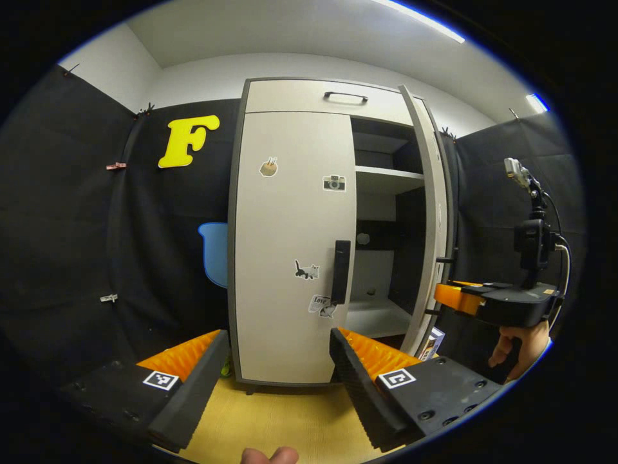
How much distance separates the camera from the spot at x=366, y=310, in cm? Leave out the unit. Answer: 63.9
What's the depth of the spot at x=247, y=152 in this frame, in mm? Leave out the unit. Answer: 412
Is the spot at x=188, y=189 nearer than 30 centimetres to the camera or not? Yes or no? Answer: no
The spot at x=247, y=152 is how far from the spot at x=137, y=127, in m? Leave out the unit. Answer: 0.898
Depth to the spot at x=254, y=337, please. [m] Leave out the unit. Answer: 0.425
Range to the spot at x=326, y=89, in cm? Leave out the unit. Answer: 42.6
